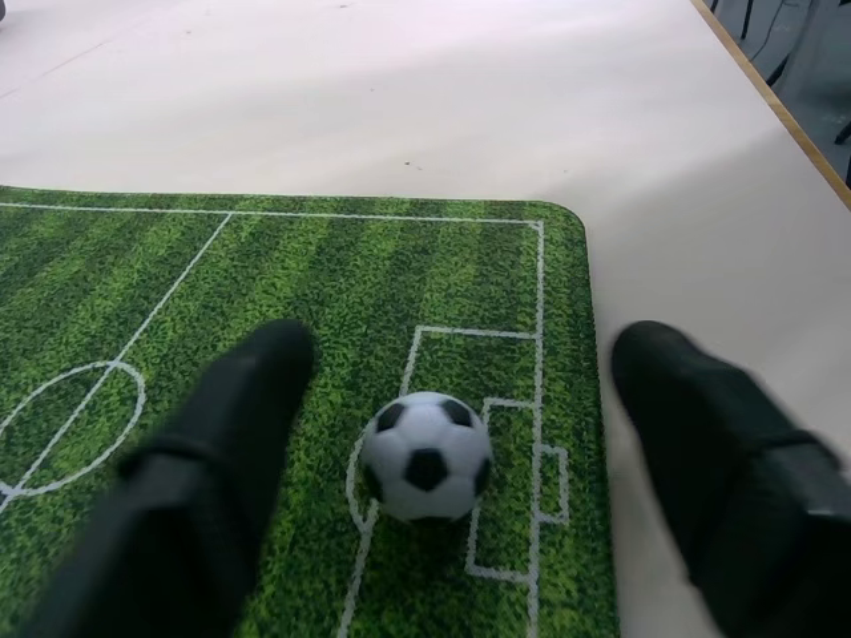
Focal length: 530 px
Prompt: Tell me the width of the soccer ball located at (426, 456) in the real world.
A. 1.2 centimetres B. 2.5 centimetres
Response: B

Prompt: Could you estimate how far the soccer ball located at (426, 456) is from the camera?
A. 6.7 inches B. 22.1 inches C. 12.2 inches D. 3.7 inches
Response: D

